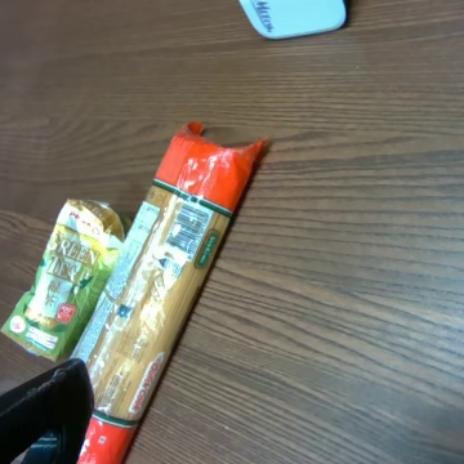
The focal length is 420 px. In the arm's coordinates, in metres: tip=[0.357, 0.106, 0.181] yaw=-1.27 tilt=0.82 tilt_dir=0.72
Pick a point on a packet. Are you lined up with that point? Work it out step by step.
Packet: at (45, 322)
Where the gripper would land if lowered straight down: (413, 369)
Error right in the picture ≈ -0.286 m
Error up in the picture ≈ 0.032 m
Picture right, in the arm's axes = (cos(yaw), sin(yaw)) = (cos(-1.27), sin(-1.27)) = (0.296, -0.955)
Picture up, in the arm's axes = (-sin(yaw), cos(yaw)) = (0.955, 0.296)
Move = error right × picture right + error up × picture up = -0.286 × (0.296, -0.955) + 0.032 × (0.955, 0.296) = (-0.054, 0.283) m
Goal = tip + move = (0.357, 0.106) + (-0.054, 0.283) = (0.303, 0.389) m
Distance to move = √((-0.054)² + 0.283²) = 0.288 m
Lined up (within 0.02 m)? 0.288 ≥ 0.02, so no
